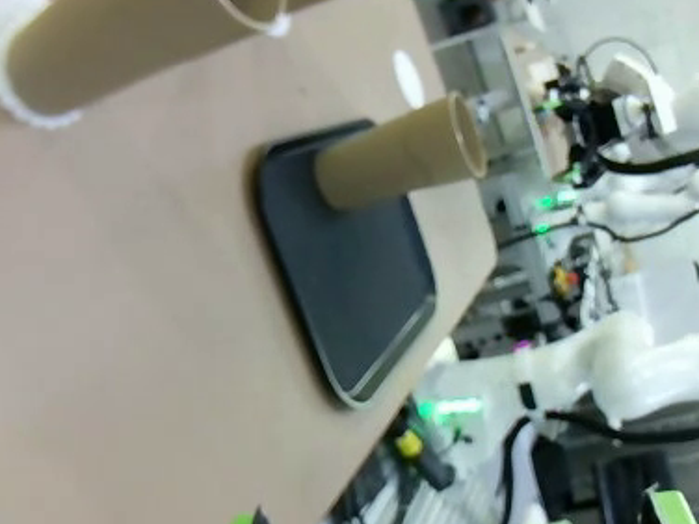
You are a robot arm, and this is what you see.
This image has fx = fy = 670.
1. Would you say the point at (268, 119) lies more than 300 millimetres from where the camera is?
yes
2. Tell me whether the point at (344, 523) is closer to the camera than the point at (84, 80).
no
3. What's the range from the camera to the point at (58, 389)? Roughly is fine. Spell it out.
three hundred fifty-five millimetres
4. depth of the point at (51, 168)
Roughly is fine. Spell it out.
three hundred eighty-six millimetres
5. how far away is the point at (525, 324) from the camera in this shot
Roughly is fine. Spell it out.
two thousand seven hundred twenty-seven millimetres
6. 200 millimetres — is the point at (190, 231) closer than that to the camera?
no
